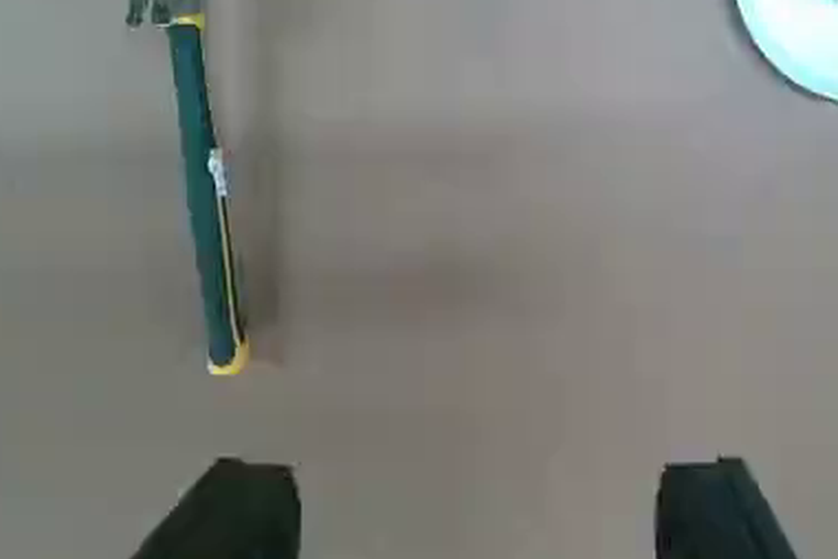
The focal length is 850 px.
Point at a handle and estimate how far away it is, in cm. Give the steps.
Pixel: (205, 170)
Edges: (184, 17), (230, 375)
Size in pixels = √((230 − 184)² + (375 − 17)²) = 361 px
Real size ≈ 23.8 cm
Distance from the camera = focal length × real size ÷ size in pixels = 850 × 23.8 ÷ 361 = 56.0 cm
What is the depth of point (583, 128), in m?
0.574
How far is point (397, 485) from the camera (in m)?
0.620
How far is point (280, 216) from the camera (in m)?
0.587
